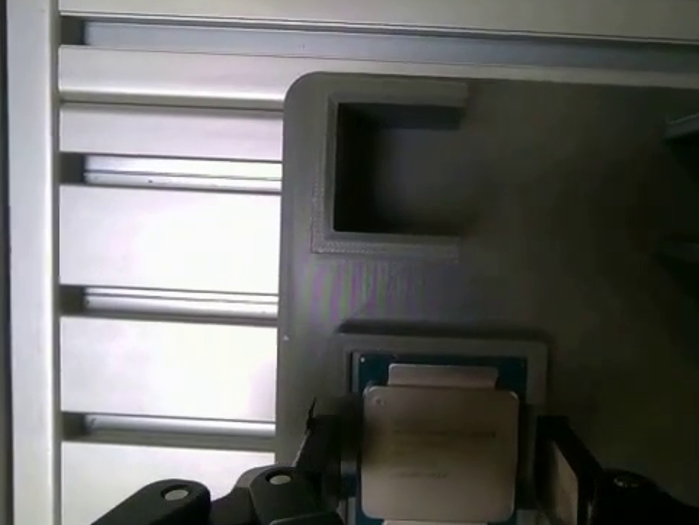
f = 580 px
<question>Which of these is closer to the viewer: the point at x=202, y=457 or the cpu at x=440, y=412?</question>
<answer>The cpu at x=440, y=412</answer>
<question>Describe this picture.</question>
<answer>A black two-fingered gripper is positioned around a computer processor sitting in a dark grey fixture, which rests on a slotted silver metal surface.</answer>
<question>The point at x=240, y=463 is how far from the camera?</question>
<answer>Roughly 18 cm</answer>
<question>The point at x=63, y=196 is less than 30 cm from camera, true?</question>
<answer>Yes</answer>
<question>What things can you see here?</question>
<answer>I can see a processor, a dark grey fixture with a recess, black gripper fingers and a slotted metal surface.</answer>
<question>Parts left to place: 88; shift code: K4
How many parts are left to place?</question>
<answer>88 parts</answer>
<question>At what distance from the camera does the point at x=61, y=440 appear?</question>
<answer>Roughly 18 cm</answer>
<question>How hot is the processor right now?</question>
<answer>I can't tell its temperature from a photo.</answer>
